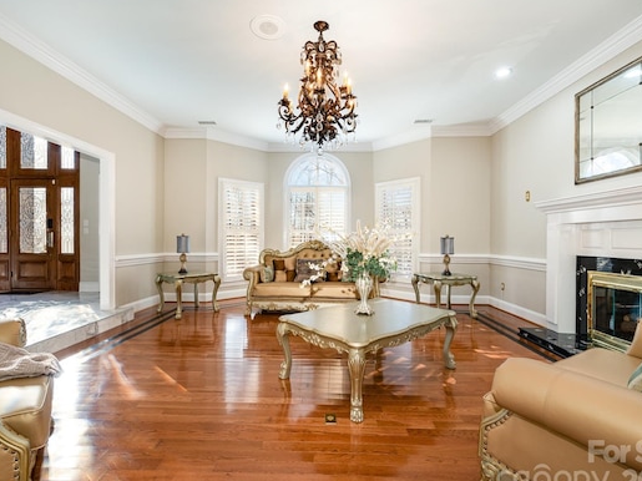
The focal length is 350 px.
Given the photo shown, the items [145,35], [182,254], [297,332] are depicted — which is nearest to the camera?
[297,332]

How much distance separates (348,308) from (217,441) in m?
1.73

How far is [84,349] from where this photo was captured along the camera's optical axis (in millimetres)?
3686

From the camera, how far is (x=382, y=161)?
702 cm

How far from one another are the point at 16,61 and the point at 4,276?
5.19 metres

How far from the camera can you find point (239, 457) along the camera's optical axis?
1873 mm

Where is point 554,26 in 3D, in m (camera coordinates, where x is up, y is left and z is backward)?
(1.97, -2.14, -3.32)

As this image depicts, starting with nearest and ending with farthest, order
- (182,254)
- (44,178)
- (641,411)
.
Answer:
(641,411), (182,254), (44,178)

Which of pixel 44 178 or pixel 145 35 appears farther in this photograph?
pixel 44 178

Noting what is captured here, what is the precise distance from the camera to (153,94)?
4.84m

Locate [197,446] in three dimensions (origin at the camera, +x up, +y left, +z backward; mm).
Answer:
(-1170, 700, -1975)

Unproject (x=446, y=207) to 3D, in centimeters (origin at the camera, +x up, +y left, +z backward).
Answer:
(57, -218, -616)

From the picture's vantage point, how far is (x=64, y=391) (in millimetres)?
2657

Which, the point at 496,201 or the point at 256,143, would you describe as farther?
the point at 256,143

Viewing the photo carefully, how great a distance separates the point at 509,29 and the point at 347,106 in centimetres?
173

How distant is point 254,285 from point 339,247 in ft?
7.60

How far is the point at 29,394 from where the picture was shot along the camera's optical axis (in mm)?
1614

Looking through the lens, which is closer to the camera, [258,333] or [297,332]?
[297,332]

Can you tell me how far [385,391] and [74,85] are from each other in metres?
4.80

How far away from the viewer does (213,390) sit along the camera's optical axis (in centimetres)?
272

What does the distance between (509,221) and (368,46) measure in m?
3.49

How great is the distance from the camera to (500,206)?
5774 millimetres

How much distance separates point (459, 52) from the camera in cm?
377
